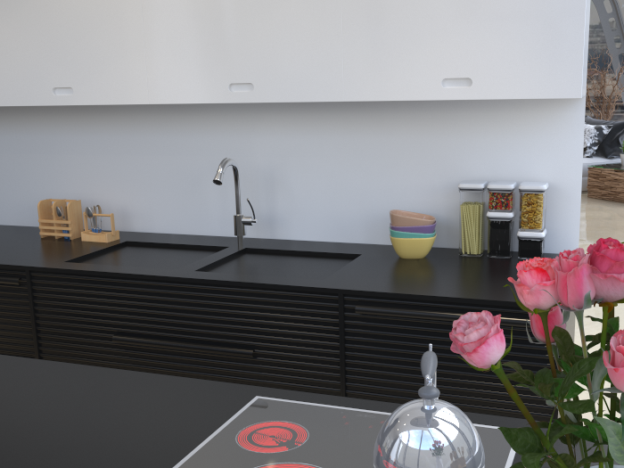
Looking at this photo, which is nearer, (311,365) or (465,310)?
(465,310)

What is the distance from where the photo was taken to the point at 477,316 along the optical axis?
0.79 m

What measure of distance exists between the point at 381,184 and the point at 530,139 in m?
0.69

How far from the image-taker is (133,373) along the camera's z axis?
211 centimetres

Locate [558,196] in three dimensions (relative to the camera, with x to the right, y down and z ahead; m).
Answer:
(1.05, -0.16, 3.35)

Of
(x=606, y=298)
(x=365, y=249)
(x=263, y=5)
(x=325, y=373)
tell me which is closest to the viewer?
(x=606, y=298)

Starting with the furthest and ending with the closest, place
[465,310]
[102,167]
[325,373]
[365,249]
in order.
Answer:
[102,167]
[365,249]
[325,373]
[465,310]

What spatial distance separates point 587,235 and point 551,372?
24.5 ft

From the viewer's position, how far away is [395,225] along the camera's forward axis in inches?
131

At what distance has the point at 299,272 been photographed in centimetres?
326

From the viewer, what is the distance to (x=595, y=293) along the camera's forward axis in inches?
31.7

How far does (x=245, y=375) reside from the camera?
10.3 ft

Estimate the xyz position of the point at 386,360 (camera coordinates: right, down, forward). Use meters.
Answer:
(0.28, 0.47, 2.91)

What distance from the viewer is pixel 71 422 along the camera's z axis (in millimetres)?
1818

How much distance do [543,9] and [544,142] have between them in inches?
24.2

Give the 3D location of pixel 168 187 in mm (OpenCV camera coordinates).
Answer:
(-733, -235, 4061)

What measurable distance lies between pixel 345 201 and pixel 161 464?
2253 millimetres

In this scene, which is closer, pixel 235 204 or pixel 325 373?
pixel 325 373

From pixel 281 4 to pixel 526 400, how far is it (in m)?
1.85

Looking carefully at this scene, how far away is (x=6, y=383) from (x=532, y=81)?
2.10 m

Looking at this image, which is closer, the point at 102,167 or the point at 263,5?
the point at 263,5

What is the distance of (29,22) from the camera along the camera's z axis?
148 inches

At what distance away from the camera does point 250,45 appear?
338cm
